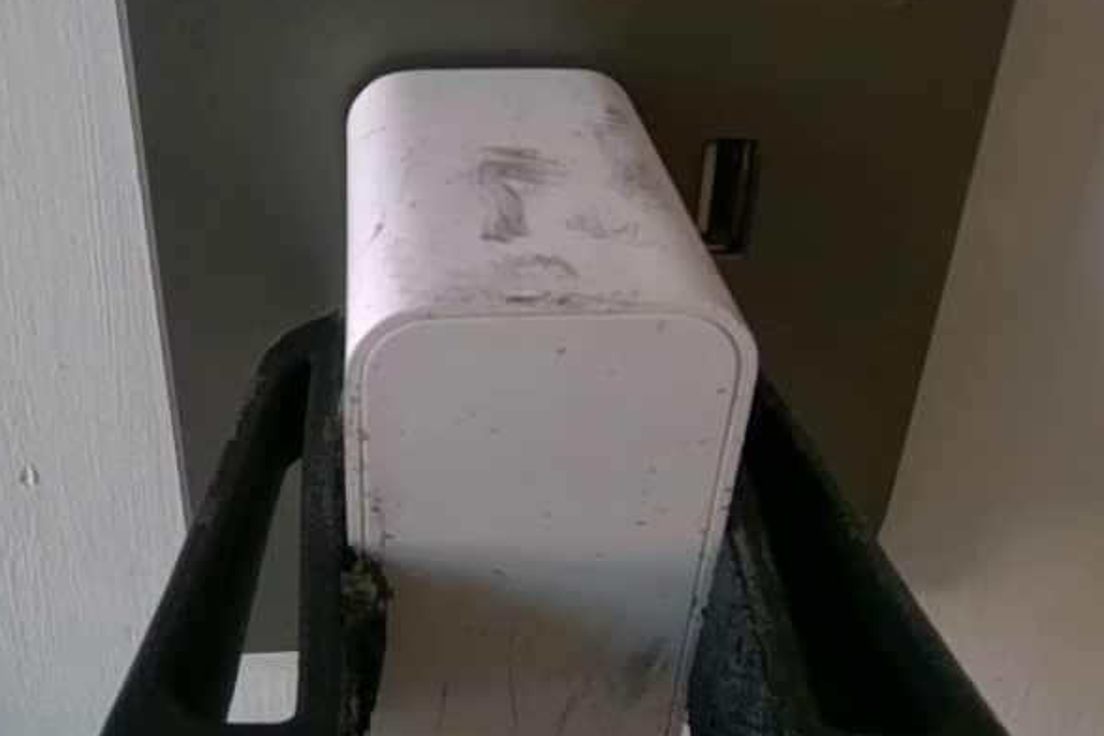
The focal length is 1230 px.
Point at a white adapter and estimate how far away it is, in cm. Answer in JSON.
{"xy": [542, 471], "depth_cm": 9.4}
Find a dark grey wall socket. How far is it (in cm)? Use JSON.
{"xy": [552, 0], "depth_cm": 11.6}
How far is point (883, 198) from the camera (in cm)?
12.9
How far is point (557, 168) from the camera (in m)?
0.10
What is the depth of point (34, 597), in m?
0.16
